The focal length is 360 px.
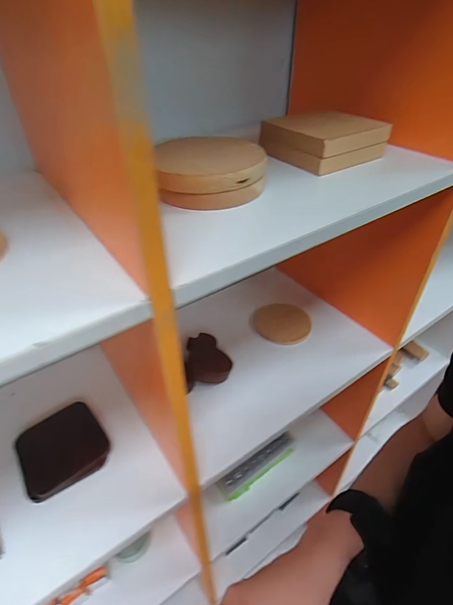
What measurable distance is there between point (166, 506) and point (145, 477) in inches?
1.73

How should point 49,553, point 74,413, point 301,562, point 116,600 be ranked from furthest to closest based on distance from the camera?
point 116,600 > point 74,413 > point 49,553 > point 301,562

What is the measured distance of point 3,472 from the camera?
43.9 centimetres

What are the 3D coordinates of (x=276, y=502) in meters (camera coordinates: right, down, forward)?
(0.101, 0.402, 0.718)

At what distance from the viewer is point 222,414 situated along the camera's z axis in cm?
53.3

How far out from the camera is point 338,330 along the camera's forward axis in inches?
25.24

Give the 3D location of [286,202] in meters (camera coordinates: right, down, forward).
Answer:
(0.067, -0.111, 0.394)

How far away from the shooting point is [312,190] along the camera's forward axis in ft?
1.27

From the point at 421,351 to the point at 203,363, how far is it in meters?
0.69

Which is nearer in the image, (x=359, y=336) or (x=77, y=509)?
(x=77, y=509)

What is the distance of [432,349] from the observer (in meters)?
0.94

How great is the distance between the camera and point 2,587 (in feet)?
1.18

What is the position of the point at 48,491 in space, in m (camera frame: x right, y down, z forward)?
(-0.210, 0.222, 0.420)

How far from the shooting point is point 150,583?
0.62m

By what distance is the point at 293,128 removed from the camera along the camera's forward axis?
399 millimetres

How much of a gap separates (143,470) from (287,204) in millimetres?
364

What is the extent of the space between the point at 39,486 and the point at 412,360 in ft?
2.92

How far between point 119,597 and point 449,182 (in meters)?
0.78

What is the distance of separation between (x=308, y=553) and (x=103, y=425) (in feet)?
0.98

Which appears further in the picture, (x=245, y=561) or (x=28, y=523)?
(x=245, y=561)

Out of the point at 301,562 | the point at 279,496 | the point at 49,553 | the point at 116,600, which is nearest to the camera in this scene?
the point at 301,562

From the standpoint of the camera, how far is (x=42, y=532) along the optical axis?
394mm
